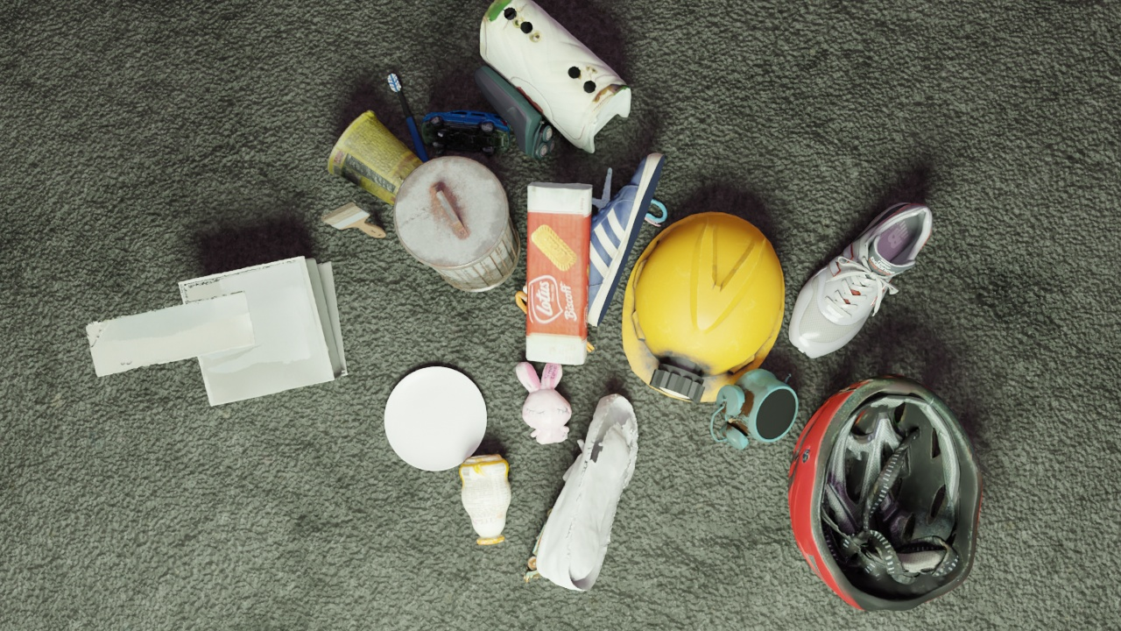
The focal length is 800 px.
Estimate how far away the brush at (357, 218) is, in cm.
102.6
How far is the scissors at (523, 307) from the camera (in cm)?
104.3
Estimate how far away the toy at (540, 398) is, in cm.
103.5
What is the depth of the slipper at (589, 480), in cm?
98.2
